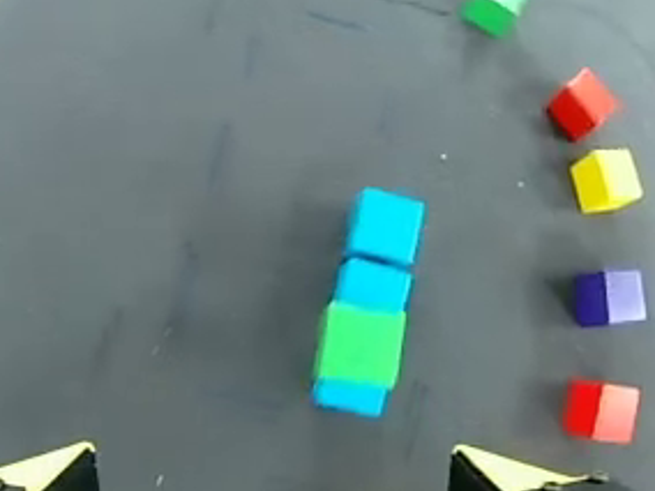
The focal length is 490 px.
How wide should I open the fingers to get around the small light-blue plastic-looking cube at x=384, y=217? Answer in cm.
3.3
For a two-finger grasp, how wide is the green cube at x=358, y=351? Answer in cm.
3.1
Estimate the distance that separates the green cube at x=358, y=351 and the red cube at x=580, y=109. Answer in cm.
20.7
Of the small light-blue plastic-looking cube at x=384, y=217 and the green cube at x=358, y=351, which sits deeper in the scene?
small light-blue plastic-looking cube
